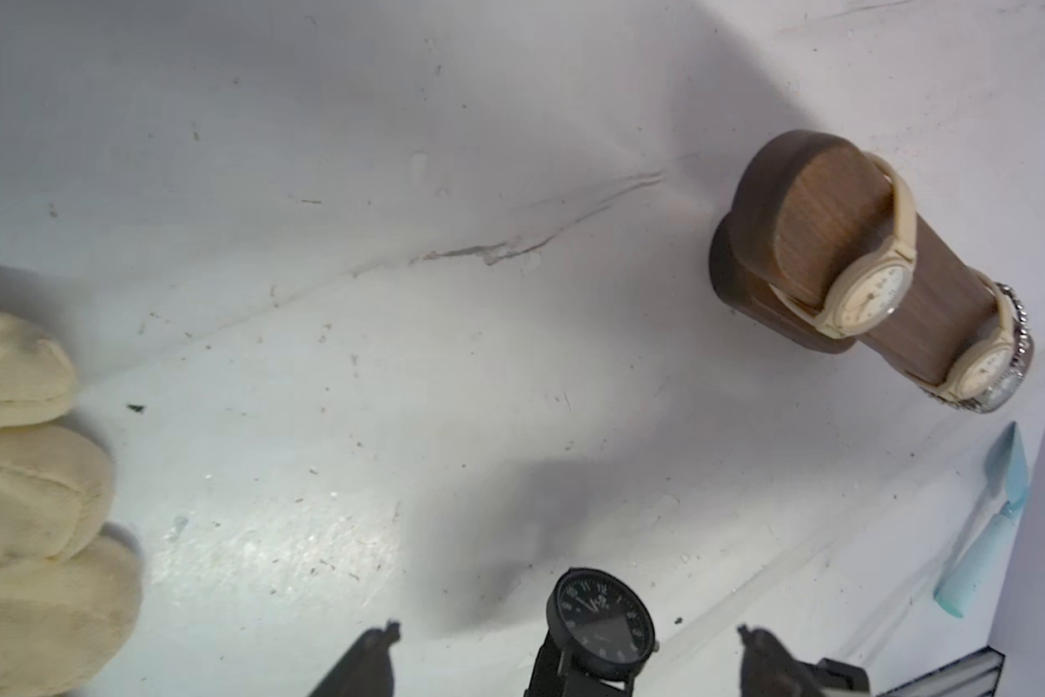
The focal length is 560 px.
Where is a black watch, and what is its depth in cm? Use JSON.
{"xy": [600, 644], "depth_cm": 19.2}
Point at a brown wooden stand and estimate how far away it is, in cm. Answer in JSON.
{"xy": [811, 208], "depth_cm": 18.4}
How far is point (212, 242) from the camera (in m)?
0.165
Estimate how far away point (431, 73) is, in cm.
19.0
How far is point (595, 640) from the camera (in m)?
0.191
